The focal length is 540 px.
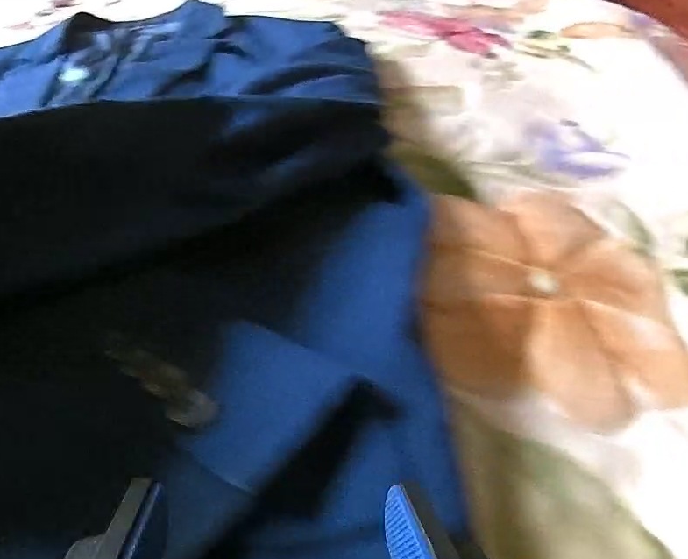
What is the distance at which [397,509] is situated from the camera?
0.10 meters

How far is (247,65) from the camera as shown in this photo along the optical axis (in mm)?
374

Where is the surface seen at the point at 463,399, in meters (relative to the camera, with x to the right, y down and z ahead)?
(0.044, 0.043, 0.191)

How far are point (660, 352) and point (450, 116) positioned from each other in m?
0.22

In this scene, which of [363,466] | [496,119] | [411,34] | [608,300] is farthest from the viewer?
[411,34]

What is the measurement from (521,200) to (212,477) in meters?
0.23

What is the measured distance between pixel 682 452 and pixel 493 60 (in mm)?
420

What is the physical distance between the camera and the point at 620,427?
186mm

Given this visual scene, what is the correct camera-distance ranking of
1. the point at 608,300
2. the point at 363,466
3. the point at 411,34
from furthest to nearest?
the point at 411,34 > the point at 608,300 > the point at 363,466

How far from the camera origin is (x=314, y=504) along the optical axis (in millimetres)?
135

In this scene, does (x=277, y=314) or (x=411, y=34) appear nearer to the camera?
(x=277, y=314)

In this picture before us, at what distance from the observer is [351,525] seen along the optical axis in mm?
132

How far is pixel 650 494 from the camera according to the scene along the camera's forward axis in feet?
0.53

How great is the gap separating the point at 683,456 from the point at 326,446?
14.5 cm

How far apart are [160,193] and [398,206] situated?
110mm

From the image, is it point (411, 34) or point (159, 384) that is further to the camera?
point (411, 34)

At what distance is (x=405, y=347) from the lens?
0.587ft

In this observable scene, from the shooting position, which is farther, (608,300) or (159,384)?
(608,300)

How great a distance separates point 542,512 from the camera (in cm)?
15.7

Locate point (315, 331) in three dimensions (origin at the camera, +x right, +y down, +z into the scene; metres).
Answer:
(-0.010, 0.018, 0.190)

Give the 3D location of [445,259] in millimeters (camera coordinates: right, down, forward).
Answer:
(47, -10, 246)

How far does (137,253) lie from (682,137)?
0.41 meters

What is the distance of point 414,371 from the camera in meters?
0.17
